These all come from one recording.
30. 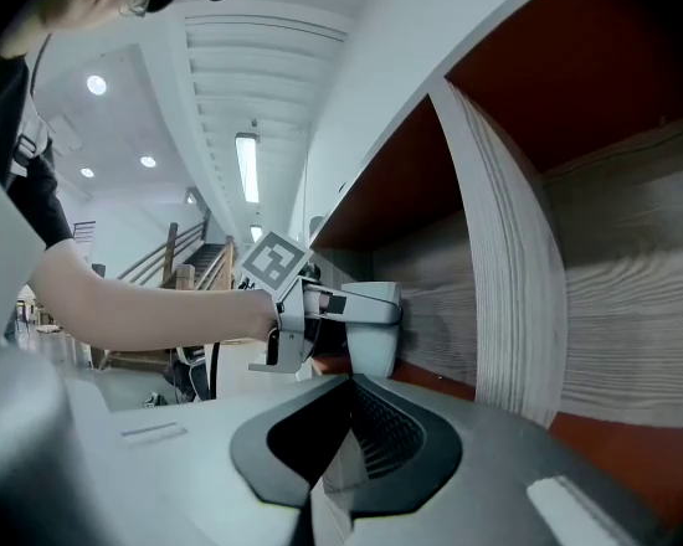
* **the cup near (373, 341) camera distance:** 211 millimetres
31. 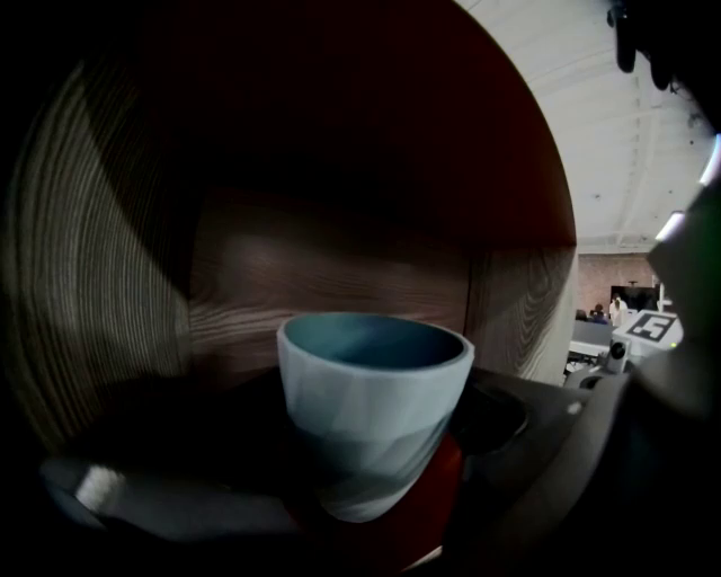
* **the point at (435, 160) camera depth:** 65 millimetres
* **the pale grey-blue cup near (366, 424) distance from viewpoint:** 55 millimetres
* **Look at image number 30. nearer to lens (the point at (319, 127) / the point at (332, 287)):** The point at (332, 287)
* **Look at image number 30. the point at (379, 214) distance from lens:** 218 millimetres
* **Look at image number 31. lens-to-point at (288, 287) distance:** 112 millimetres
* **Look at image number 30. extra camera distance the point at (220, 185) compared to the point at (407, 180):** 2192 millimetres
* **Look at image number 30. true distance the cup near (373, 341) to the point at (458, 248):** 151 millimetres
